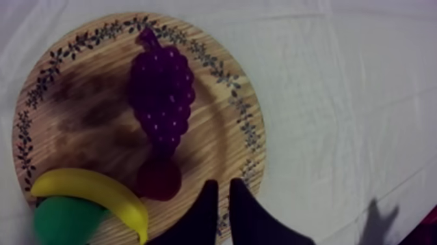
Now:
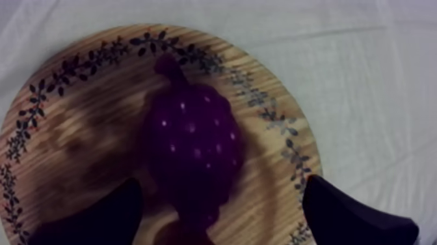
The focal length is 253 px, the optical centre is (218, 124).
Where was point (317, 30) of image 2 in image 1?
[260, 16]
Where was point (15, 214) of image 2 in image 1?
[26, 151]
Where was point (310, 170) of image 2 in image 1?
[252, 115]
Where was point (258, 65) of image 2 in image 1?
[210, 38]
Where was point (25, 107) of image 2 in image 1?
[45, 67]
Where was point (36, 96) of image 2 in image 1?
[55, 60]
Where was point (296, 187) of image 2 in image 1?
[241, 128]
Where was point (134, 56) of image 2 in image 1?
[126, 33]
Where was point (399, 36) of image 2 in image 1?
[338, 21]
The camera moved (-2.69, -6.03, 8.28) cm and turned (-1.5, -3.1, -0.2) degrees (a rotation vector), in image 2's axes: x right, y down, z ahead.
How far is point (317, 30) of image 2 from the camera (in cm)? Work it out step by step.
Same point in image 1: (260, 16)
Lens distortion: too large to triangulate
Depth by eye ≈ 23.3 cm
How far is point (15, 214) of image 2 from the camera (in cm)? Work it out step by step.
Same point in image 1: (26, 151)
Lens distortion: too large to triangulate
Depth by eye ≈ 17.1 cm
